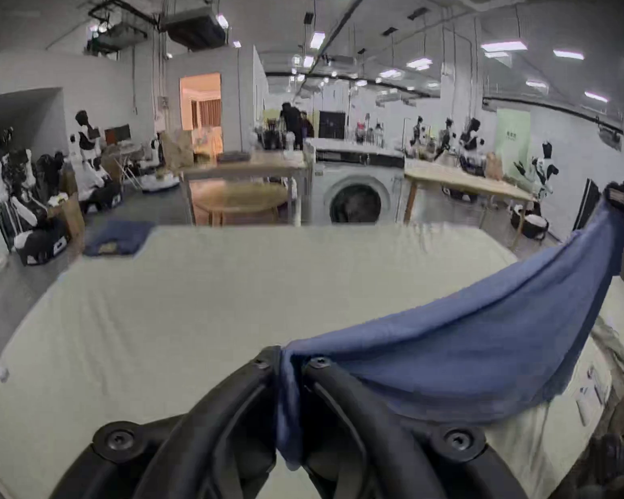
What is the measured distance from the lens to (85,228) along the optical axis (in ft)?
6.255

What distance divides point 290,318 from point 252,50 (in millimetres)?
6498

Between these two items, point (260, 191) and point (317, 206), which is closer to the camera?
point (317, 206)

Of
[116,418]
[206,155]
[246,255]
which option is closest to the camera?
[116,418]

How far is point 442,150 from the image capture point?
176.10 inches

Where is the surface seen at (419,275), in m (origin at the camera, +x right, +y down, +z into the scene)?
(0.361, 0.086, 0.720)

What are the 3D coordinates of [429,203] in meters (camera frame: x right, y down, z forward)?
(1.927, -0.735, 3.423)

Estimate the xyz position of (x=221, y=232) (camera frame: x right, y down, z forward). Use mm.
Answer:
(-369, -71, 884)

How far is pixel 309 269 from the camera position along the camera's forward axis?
71.2 centimetres

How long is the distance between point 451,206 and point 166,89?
22.483ft

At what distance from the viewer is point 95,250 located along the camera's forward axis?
23.93 inches

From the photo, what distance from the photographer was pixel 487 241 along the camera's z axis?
0.990m

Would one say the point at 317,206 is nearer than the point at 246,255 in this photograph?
No

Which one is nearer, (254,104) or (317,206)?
(317,206)

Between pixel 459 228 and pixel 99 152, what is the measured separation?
429.2 cm

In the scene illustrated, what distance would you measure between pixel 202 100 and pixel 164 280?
6083 millimetres

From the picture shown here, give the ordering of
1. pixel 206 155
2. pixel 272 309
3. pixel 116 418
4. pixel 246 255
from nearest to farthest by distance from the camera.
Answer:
1. pixel 116 418
2. pixel 272 309
3. pixel 246 255
4. pixel 206 155

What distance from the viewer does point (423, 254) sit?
83.6 centimetres

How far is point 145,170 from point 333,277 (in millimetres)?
3700

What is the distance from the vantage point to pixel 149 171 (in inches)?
113.83

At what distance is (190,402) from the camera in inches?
12.34

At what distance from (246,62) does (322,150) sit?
5414 millimetres

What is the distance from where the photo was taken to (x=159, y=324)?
1.460 ft
